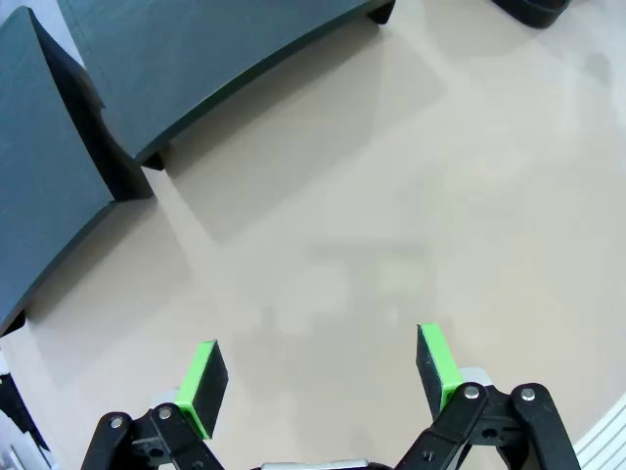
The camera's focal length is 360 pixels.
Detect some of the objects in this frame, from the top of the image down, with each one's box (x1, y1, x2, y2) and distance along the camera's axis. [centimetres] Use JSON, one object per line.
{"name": "black plastic object", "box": [59, 0, 394, 164], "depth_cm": 20.2}
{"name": "black plastic object", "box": [0, 7, 152, 333], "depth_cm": 21.0}

